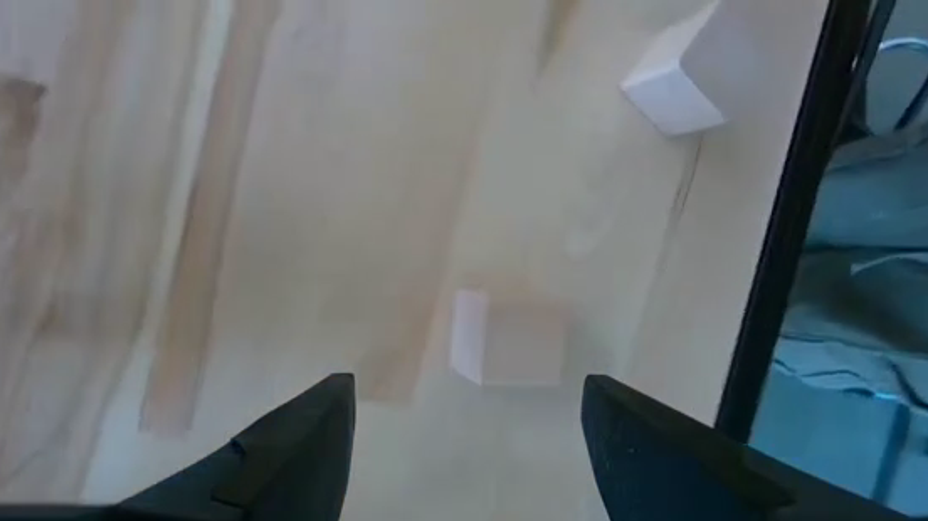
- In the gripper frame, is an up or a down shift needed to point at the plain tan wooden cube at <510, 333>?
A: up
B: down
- B
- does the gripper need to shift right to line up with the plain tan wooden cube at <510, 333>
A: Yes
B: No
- A
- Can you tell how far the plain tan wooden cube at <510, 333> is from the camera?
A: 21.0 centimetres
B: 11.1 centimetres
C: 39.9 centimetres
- A
